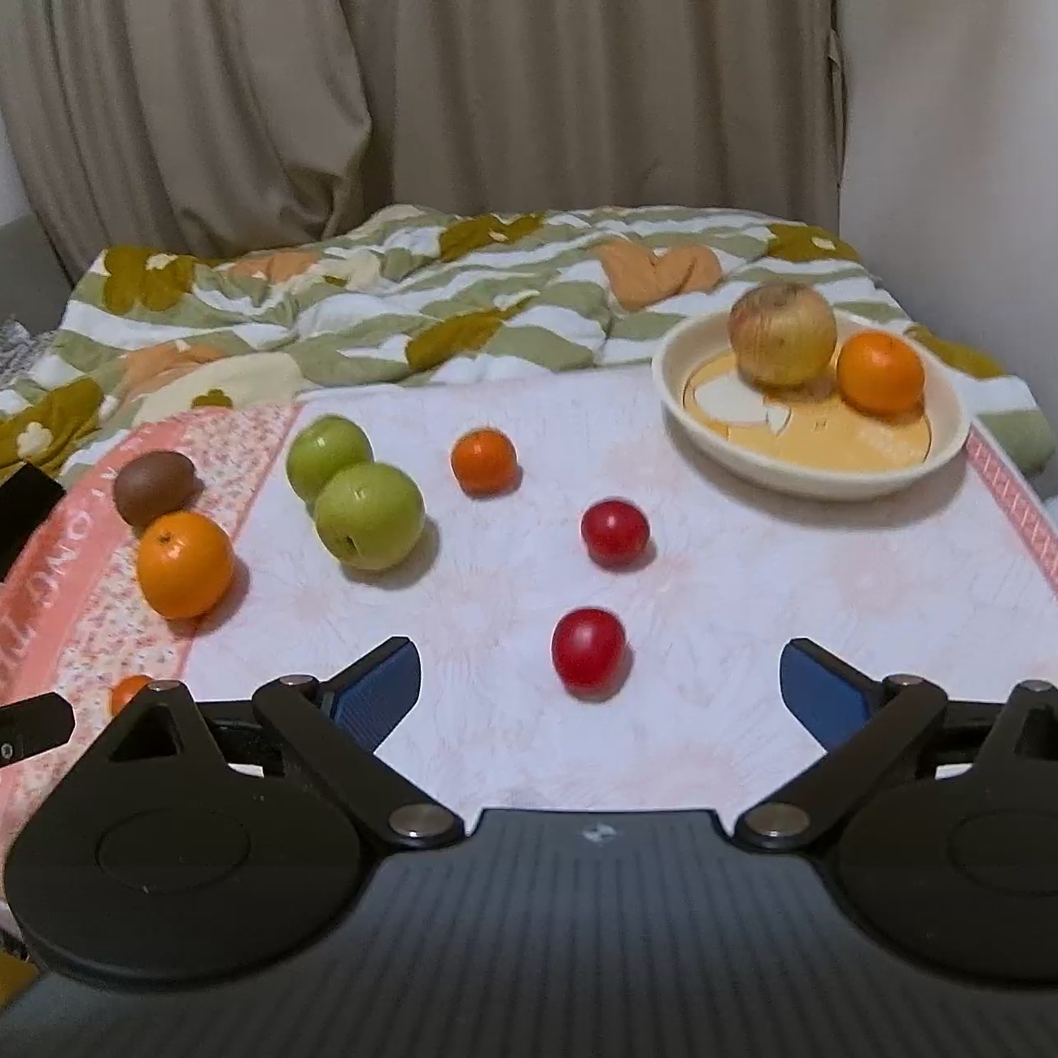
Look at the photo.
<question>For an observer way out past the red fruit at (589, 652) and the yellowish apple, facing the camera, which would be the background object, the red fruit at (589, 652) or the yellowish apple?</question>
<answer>the red fruit</answer>
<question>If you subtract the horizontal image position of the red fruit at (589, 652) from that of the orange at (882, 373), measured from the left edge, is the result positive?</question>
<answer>yes</answer>
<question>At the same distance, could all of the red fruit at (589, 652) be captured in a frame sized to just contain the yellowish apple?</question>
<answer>yes</answer>
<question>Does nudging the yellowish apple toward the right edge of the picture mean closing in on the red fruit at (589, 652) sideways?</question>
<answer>no</answer>
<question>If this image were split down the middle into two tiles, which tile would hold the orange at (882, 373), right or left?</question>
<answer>right</answer>
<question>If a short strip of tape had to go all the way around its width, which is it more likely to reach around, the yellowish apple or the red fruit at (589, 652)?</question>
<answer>the red fruit</answer>
